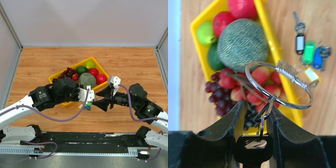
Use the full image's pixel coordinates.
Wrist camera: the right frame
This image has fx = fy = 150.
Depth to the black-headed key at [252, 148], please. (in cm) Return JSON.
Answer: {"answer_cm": 8.9}
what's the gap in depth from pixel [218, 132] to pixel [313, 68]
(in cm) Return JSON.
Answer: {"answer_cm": 26.3}
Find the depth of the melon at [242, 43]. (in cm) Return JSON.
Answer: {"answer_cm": 30.3}
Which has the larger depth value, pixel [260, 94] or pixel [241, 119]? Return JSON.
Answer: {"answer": "pixel [260, 94]"}
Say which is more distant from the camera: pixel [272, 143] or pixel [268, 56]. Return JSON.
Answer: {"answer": "pixel [268, 56]"}
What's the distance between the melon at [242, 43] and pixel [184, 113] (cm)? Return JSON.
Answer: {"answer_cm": 51.2}
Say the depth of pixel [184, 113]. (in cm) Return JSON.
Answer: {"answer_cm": 67.7}
